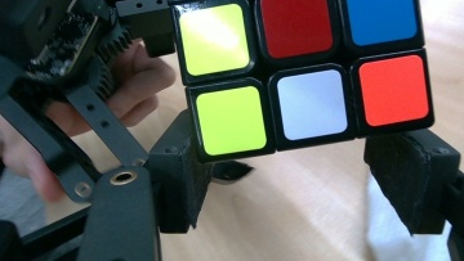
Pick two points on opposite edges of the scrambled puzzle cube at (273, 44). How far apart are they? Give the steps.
Physical span ≈ 5.7 cm
Edge pixels: (179, 58), (420, 24)
Apparent span = √((420 − 179)² + (58 − 24)²) = 243 px
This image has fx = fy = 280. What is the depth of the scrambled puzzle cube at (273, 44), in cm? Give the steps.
Depth = focal length × physical span / apparent span = 280 × 5.7 / 243 = 6.6 cm
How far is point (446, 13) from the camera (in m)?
0.347
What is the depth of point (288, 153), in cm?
23.4
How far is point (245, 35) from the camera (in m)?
0.067
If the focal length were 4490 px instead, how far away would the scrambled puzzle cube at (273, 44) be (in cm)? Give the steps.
Depth = focal length × physical span / apparent span = 4490 × 5.7 / 243 = 105.3 cm
